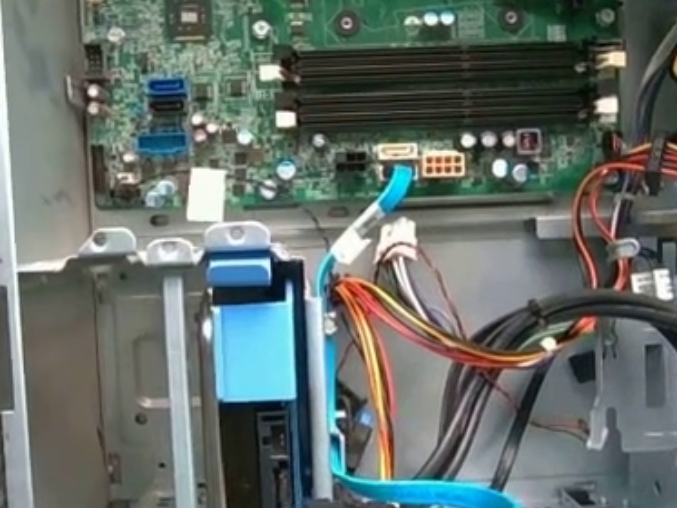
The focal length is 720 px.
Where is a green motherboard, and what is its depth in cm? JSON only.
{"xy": [298, 31], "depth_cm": 33.2}
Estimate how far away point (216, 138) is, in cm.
33.4
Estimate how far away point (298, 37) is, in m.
0.333
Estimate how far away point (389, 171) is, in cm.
33.0
